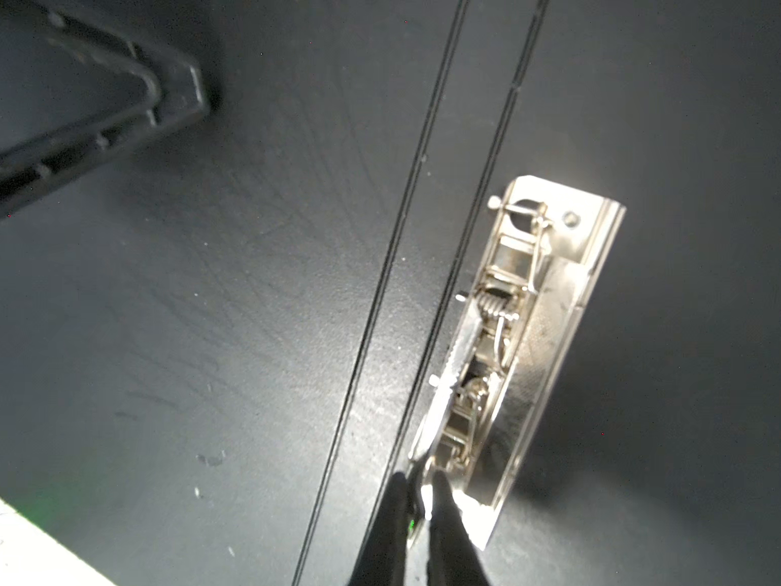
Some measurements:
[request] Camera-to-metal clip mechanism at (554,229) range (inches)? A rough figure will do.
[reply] The metal clip mechanism at (554,229) sits about 4 inches away.
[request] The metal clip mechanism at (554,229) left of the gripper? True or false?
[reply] False
